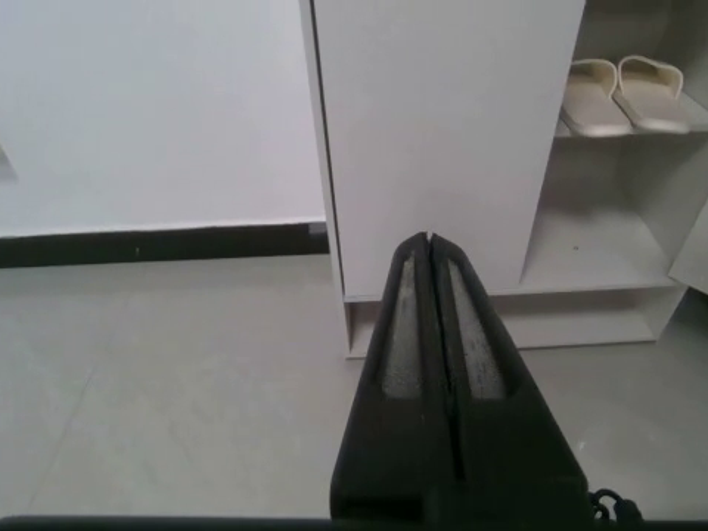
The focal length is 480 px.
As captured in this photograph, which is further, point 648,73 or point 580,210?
point 580,210

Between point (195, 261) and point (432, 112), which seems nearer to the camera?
point (432, 112)

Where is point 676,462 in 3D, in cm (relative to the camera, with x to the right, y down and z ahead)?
(40.3, 24.7, 56.5)

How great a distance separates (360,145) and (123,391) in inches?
19.27

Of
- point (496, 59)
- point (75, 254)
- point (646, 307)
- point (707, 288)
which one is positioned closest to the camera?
point (496, 59)

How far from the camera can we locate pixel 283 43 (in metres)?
0.638

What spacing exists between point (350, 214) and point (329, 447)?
0.985 feet

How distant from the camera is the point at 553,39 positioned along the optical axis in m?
0.398

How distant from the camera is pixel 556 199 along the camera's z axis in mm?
712

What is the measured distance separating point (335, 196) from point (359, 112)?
0.095 meters

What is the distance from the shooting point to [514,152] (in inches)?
18.48

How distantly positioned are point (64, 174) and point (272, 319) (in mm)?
383

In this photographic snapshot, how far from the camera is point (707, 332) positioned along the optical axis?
70.4 cm

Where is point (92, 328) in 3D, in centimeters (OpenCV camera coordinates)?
(-40.4, 9.7, 76.5)

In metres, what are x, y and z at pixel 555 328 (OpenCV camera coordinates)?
(0.306, 0.095, 0.710)

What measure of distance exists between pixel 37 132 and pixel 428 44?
23.70 inches

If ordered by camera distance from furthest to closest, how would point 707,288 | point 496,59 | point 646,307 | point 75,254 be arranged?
point 75,254 > point 646,307 > point 707,288 > point 496,59

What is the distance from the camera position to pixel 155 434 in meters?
0.635

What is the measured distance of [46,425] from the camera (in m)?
0.654

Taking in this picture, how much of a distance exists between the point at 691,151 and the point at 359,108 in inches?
16.37

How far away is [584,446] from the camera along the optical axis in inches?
23.09

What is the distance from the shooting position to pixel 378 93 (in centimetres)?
42.8

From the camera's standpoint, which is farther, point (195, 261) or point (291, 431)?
point (195, 261)
